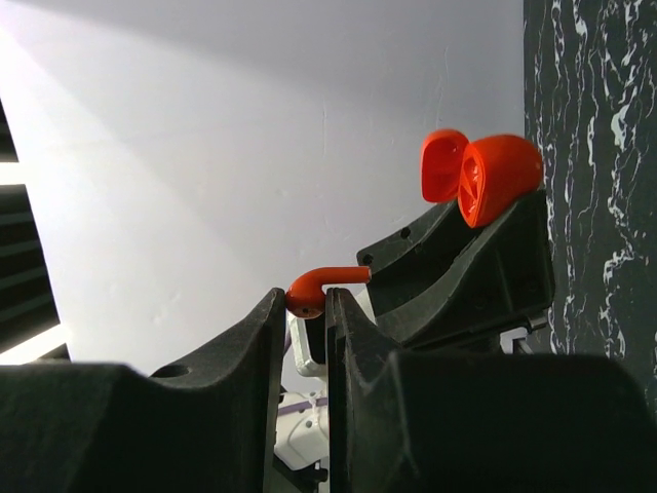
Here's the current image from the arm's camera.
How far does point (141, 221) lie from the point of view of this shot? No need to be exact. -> 777 mm
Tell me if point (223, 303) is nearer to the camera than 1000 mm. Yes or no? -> yes
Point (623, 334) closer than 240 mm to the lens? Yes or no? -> no
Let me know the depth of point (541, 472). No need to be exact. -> 29 mm
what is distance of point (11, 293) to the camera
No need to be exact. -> 2210 mm
